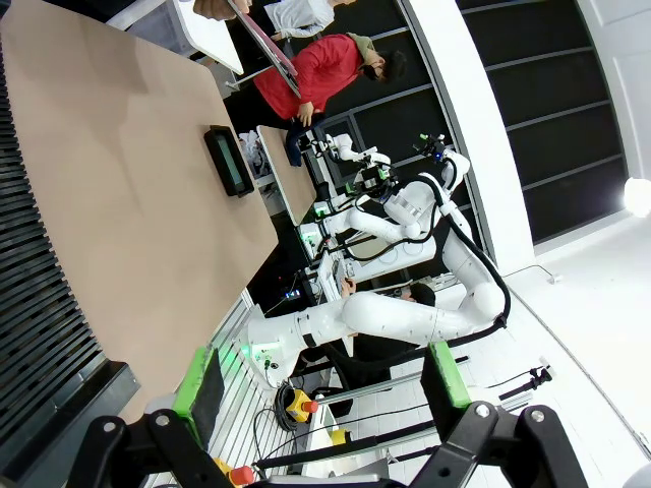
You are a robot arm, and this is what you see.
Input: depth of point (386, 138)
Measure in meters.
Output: 4.603 m.
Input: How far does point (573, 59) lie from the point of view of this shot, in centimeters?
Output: 388.0 cm.
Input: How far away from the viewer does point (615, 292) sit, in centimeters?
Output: 316.5 cm.
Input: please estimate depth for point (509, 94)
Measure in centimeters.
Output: 417.1 cm.
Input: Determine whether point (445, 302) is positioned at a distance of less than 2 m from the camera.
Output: No.
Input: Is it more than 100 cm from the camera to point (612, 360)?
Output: Yes.
